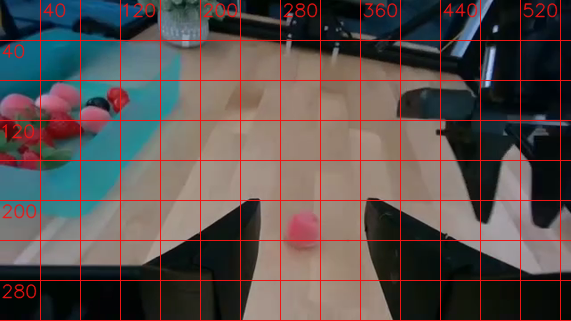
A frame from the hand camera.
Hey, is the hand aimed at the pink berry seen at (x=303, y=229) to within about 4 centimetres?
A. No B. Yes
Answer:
A. No
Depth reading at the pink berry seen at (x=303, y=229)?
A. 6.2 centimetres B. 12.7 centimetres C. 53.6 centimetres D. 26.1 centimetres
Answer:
D. 26.1 centimetres
